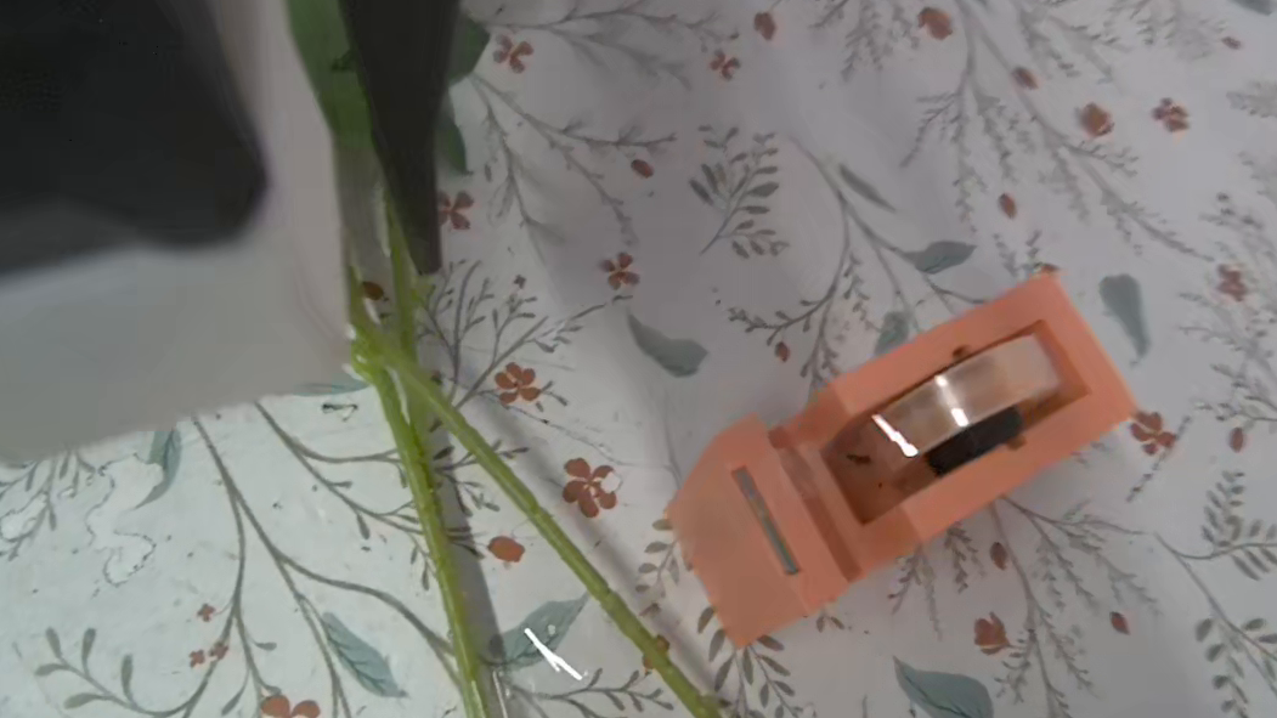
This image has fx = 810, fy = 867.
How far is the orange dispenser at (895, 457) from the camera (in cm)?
18.9
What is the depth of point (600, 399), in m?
0.25
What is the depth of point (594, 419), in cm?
24.6
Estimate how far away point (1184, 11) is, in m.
0.37
